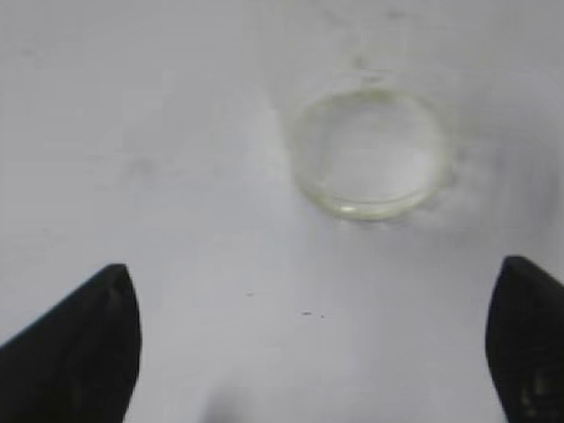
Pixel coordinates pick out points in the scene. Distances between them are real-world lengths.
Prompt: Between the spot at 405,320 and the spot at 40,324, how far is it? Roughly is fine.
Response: ~9 cm

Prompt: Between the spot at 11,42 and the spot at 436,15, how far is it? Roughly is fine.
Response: ~16 cm

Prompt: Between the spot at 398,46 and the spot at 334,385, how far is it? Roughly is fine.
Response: ~13 cm

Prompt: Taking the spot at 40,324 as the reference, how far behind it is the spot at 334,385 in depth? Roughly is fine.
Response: ~6 cm

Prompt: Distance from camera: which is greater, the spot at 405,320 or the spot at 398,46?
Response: the spot at 398,46

